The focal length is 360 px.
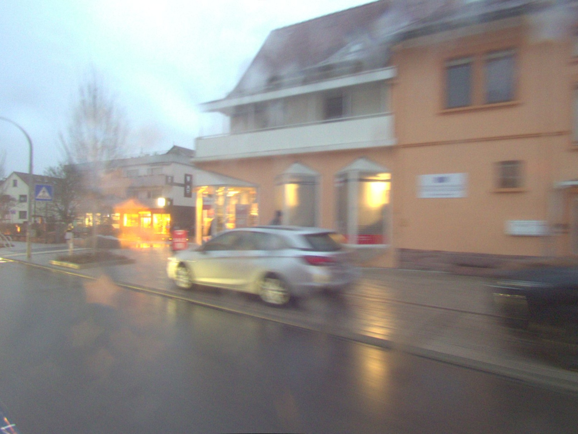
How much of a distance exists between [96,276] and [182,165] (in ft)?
124

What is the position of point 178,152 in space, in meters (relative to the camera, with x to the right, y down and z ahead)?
(-15.87, -9.09, 50.92)

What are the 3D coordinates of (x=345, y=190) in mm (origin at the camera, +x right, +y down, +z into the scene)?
(1828, -838, 11894)

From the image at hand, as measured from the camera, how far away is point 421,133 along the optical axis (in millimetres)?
11422

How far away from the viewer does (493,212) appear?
10.6 meters

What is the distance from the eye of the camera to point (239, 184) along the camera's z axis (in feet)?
45.0

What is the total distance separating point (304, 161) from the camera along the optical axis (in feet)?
43.1

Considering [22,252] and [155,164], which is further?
[155,164]

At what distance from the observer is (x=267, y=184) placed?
13.8 meters

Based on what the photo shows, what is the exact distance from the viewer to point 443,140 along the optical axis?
11119mm

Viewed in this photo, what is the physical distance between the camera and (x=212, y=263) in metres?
7.55

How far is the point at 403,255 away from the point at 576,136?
5.25m

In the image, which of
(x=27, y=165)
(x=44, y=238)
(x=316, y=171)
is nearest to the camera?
(x=316, y=171)

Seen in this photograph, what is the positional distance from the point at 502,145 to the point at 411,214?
301 centimetres

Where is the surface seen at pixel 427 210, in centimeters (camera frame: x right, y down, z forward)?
(419, -20, 1131)

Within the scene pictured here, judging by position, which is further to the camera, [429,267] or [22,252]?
[22,252]

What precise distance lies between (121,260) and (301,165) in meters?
7.40

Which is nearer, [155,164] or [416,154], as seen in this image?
[416,154]

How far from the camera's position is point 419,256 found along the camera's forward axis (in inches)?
450

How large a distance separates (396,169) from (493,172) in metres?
2.64

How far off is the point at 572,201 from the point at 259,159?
9585mm

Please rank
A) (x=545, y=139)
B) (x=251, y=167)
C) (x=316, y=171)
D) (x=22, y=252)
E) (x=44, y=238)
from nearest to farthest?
(x=545, y=139) < (x=316, y=171) < (x=251, y=167) < (x=22, y=252) < (x=44, y=238)

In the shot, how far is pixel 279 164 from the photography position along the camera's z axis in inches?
535
